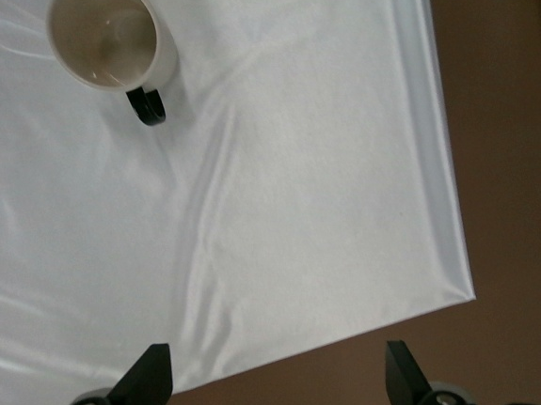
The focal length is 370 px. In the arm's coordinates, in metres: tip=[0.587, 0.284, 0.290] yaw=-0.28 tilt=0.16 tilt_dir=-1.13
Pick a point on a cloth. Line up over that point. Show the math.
Cloth: pixel (283, 204)
Going straight down, the gripper lands at: (267, 207)
Error right in the image ≈ 0.021 m
Error up in the image ≈ 0.003 m
Image right, in the arm's axes = (cos(yaw), sin(yaw)) = (cos(-0.28), sin(-0.28)) = (0.961, -0.276)
Image up, in the arm's axes = (-sin(yaw), cos(yaw)) = (0.276, 0.961)
Move = error right * image right + error up * image up = 0.021 * (0.961, -0.276) + 0.003 * (0.276, 0.961) = (0.021, -0.003) m
New position = tip + move = (0.587, 0.284) + (0.021, -0.003) = (0.608, 0.281) m
Length of the move = sqrt(0.021^2 + (-0.003)^2) = 0.021 m
Lined up already (within 0.02 m)? 0.021 >= 0.02, so no
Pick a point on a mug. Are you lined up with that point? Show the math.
Mug: pixel (108, 39)
Going straight down, the gripper lands at: (267, 207)
Error right in the image ≈ -0.161 m
Error up in the image ≈ 0.189 m
Image right, in the arm's axes = (cos(yaw), sin(yaw)) = (cos(-0.28), sin(-0.28)) = (0.961, -0.276)
Image up, in the arm's axes = (-sin(yaw), cos(yaw)) = (0.276, 0.961)
Move = error right * image right + error up * image up = -0.161 * (0.961, -0.276) + 0.189 * (0.276, 0.961) = (-0.103, 0.226) m
New position = tip + move = (0.587, 0.284) + (-0.103, 0.226) = (0.484, 0.510) m
Length of the move = sqrt((-0.103)^2 + 0.226^2) = 0.248 m
Lined up (within 0.02 m)? 0.248 >= 0.02, so no
